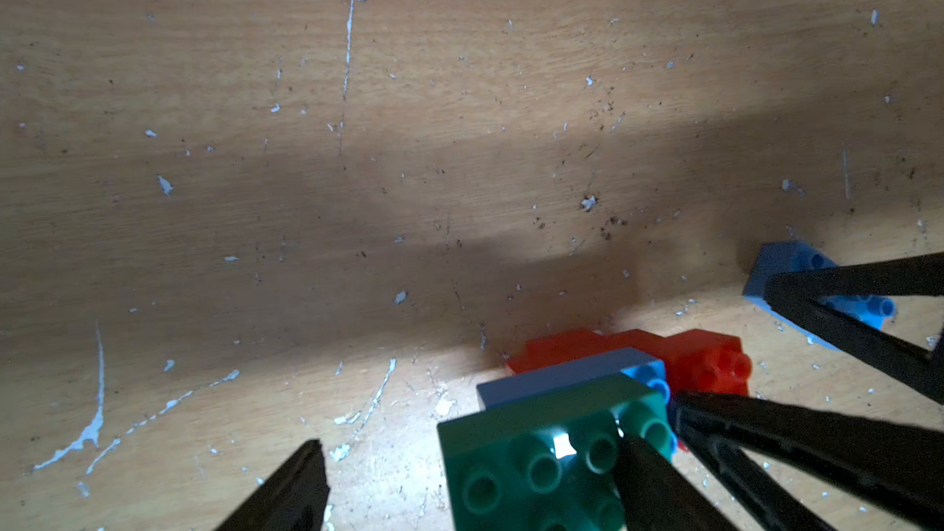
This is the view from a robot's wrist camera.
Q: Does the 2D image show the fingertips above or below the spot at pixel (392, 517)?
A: Above
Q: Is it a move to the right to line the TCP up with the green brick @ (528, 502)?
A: Yes
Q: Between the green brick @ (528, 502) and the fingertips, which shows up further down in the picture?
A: The green brick @ (528, 502)
